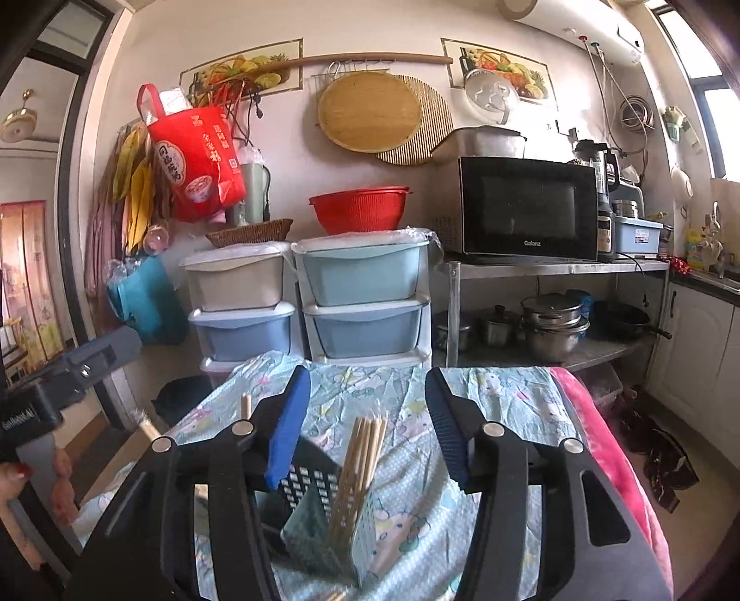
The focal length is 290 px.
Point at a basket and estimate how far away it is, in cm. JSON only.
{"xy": [373, 209], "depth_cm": 69.1}
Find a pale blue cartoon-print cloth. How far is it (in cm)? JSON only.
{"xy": [425, 520], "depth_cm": 25.7}
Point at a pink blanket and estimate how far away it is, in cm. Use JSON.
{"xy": [597, 426], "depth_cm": 33.2}
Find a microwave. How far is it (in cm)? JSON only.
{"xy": [491, 205], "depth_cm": 63.4}
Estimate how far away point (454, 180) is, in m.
0.690
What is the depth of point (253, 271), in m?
0.711
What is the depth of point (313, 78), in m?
0.831
